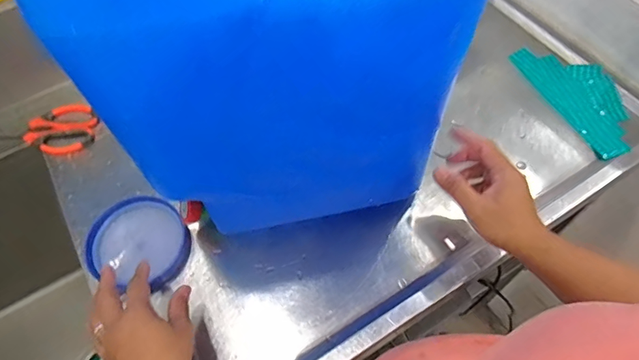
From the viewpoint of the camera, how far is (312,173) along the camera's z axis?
1.412 ft

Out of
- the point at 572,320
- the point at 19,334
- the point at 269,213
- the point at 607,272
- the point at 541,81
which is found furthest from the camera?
the point at 19,334

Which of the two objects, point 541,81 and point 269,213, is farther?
point 541,81

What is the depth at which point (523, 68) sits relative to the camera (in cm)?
69.5

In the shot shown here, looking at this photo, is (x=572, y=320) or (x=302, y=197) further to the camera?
(x=302, y=197)

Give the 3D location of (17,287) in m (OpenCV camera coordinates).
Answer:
(-0.836, 0.299, 1.227)

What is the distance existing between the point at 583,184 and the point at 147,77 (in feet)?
1.831

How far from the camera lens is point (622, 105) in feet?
2.132

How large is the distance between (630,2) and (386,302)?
53.2 centimetres

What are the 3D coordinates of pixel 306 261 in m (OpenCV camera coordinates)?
(-0.017, 0.102, 0.555)

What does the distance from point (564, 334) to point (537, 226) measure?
0.723ft

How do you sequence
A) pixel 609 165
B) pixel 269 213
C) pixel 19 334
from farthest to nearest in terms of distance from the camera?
pixel 19 334, pixel 609 165, pixel 269 213

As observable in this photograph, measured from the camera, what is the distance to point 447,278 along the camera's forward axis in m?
0.521

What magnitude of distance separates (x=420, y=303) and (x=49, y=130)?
1.980 feet

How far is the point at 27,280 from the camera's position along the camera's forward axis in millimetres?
1236

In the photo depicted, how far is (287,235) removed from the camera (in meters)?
0.567

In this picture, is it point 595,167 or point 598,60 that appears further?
point 598,60

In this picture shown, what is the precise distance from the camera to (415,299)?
0.509 m

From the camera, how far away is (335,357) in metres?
0.489

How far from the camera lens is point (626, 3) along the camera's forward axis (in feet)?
2.020

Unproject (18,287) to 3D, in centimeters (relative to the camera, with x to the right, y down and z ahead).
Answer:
(-83.5, 29.9, 122.7)

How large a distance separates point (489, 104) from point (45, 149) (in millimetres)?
662

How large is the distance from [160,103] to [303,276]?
29.9cm
